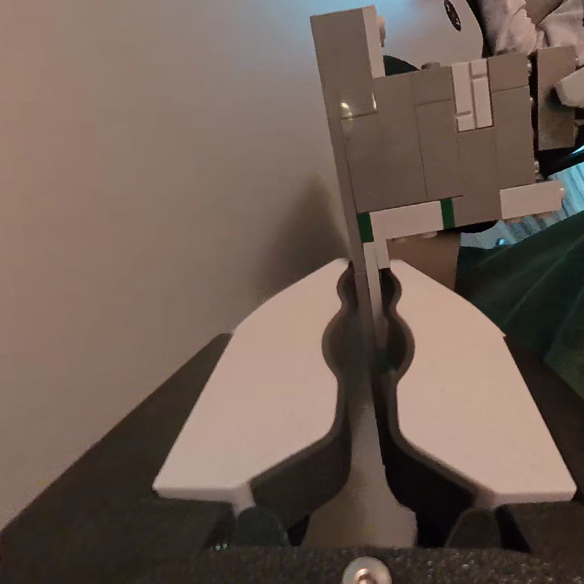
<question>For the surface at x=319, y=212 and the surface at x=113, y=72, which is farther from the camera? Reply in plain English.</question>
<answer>The more distant is the surface at x=319, y=212.</answer>
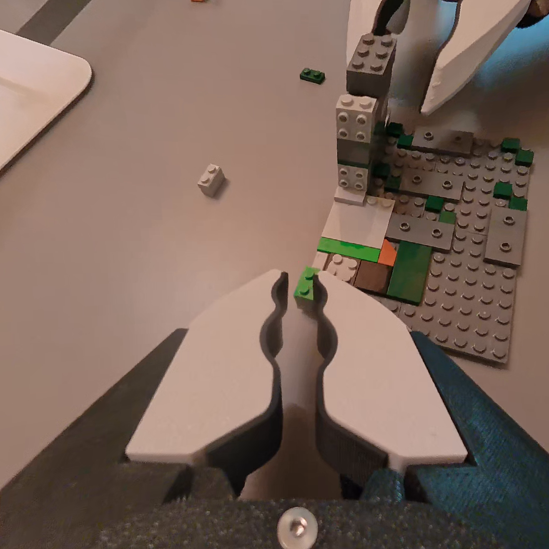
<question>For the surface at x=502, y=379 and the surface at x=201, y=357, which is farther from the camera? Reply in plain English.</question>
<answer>The more distant is the surface at x=502, y=379.</answer>
